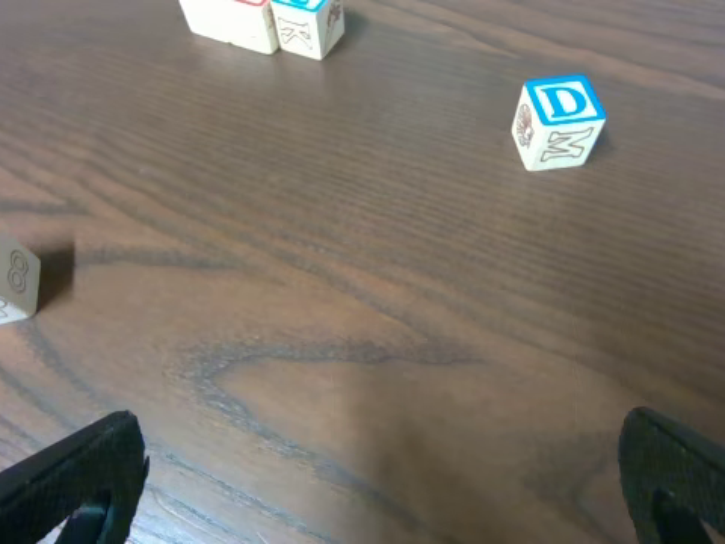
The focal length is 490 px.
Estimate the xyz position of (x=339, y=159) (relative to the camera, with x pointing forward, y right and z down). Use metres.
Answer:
(0.245, -0.011, -0.056)

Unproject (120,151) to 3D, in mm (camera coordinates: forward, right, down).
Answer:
(256, -126, -62)

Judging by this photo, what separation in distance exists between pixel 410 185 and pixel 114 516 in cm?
18.3

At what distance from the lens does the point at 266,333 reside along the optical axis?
202mm

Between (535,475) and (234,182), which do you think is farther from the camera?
(234,182)

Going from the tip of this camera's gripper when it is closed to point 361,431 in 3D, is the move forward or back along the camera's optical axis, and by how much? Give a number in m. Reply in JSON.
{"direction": "forward", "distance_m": 0.086}

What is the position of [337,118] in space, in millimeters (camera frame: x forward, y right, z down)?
(259, -13, -81)

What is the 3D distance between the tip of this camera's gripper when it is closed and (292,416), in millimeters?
97

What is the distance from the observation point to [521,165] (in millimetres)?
237

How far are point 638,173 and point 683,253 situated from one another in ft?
0.150

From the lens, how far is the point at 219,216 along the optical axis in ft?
0.762

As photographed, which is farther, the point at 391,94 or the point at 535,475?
the point at 391,94

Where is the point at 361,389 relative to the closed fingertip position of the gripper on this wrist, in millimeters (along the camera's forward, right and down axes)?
(94, -2, 11)

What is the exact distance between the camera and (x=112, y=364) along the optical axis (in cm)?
20.0

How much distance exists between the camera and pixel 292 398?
18.9 cm

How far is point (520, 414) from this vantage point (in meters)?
0.181

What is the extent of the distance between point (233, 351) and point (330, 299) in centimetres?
4.4

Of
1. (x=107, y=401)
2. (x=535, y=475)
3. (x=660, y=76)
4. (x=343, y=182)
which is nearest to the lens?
(x=535, y=475)

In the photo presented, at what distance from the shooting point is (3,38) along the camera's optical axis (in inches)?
12.14

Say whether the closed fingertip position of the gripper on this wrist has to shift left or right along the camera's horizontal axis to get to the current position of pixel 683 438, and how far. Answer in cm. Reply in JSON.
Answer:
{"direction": "right", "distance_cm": 4.9}

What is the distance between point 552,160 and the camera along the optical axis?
23.0cm

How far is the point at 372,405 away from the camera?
7.31 inches

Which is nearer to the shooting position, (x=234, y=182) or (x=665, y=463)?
(x=665, y=463)

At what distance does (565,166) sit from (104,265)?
0.723ft

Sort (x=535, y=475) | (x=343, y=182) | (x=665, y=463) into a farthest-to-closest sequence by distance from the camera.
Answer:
(x=343, y=182) → (x=535, y=475) → (x=665, y=463)

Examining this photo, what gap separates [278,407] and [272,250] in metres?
0.071

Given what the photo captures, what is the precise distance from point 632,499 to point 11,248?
9.24 inches
